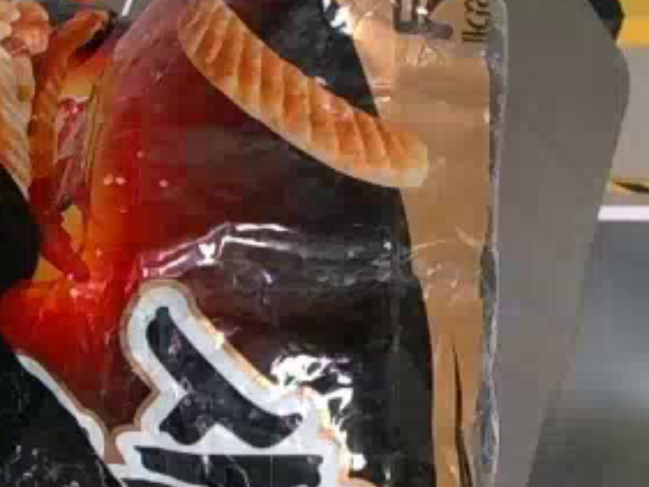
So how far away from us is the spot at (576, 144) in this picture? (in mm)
1088mm

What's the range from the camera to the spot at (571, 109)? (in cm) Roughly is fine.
108cm

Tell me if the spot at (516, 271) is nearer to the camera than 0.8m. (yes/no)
no

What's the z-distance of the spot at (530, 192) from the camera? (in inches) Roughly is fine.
40in

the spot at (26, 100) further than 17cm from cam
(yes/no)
yes

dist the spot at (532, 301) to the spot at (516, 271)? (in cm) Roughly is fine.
5cm

